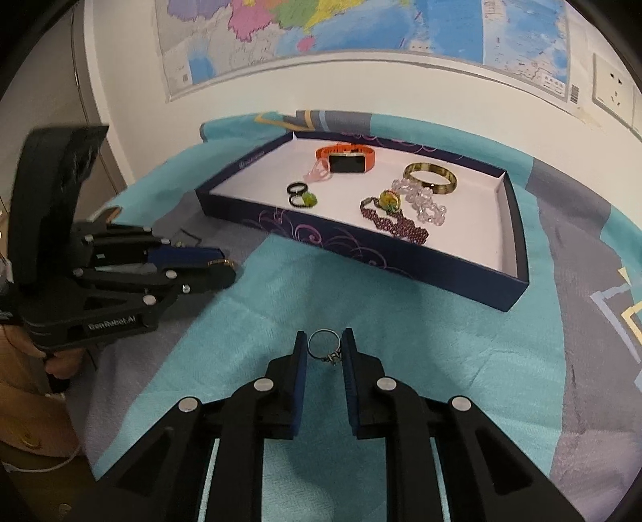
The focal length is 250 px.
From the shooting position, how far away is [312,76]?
318 millimetres

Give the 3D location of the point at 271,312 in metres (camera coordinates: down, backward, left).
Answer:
(0.022, -0.155, 0.033)

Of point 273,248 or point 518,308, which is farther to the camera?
point 273,248

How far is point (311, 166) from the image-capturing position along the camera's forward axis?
28.2 cm

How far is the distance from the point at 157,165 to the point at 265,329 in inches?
40.92

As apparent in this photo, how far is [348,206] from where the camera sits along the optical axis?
0.219 metres

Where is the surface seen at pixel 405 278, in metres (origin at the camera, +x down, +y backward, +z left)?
(0.000, -0.162, -0.057)

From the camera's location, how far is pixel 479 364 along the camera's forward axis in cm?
11.5

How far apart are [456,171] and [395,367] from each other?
24.4 cm

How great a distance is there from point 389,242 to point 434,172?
0.589 feet

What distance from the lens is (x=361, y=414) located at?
0.069 metres

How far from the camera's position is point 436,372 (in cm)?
11.8

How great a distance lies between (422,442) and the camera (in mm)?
51

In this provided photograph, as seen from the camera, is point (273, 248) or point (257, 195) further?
point (257, 195)

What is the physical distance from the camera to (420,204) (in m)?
0.203

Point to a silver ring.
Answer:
[323, 344]

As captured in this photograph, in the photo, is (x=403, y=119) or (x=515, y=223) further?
(x=403, y=119)

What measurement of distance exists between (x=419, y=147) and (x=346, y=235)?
0.186m
